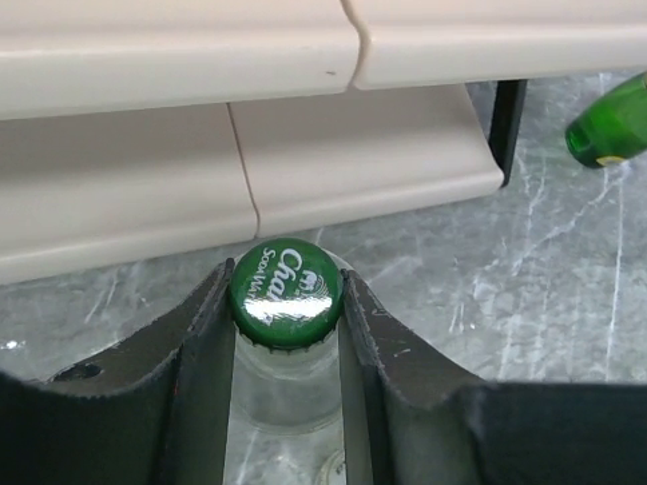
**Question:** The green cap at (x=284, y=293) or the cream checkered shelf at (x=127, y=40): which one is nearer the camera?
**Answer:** The green cap

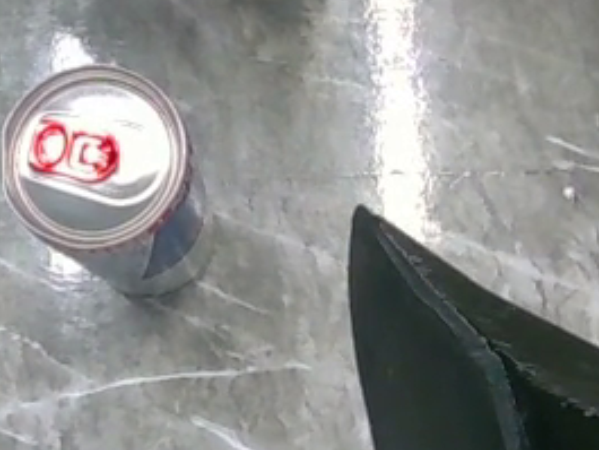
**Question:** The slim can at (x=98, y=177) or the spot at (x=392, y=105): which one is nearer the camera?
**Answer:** The slim can at (x=98, y=177)

